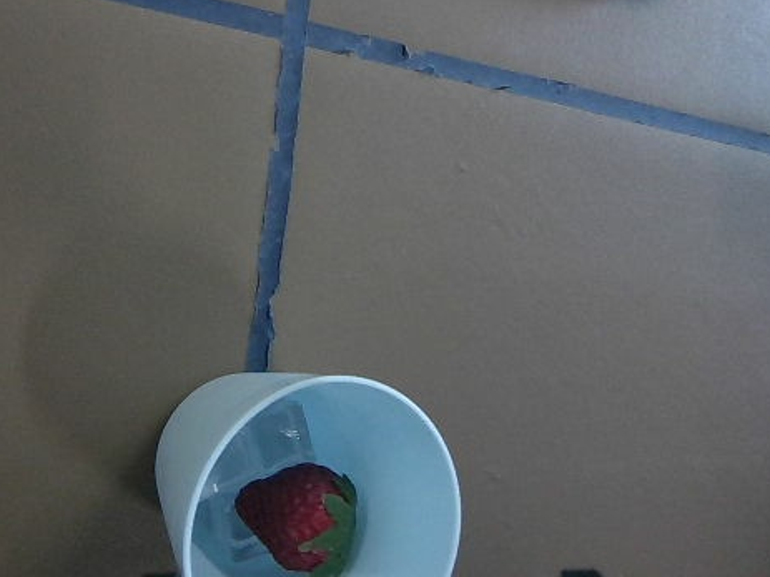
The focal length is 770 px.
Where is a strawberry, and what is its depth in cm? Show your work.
Position in the image: (298, 511)
Endpoints: (237, 501), (353, 530)
Size in the image = √((353 - 237)² + (530 - 501)²) = 120 px
True size ≈ 4.1 cm
Depth = focal length · true size / size in the image = 770 · 4.1 / 120 = 26.3 cm
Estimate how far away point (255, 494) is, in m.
0.257
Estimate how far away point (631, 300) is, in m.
0.349
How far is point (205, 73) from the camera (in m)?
0.279
